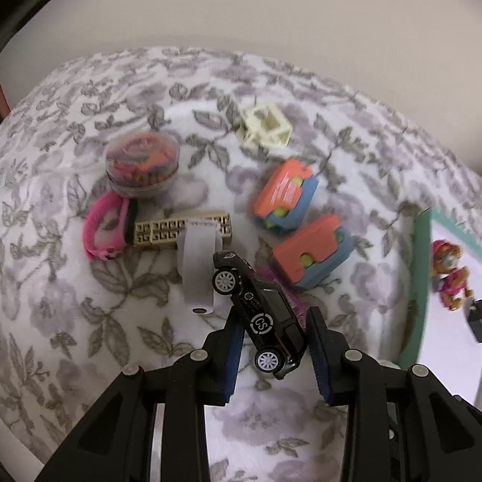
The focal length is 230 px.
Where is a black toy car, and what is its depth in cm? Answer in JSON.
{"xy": [273, 327], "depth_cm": 10.2}
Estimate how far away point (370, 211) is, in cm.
22.7
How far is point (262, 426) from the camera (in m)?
0.144
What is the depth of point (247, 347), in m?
0.163
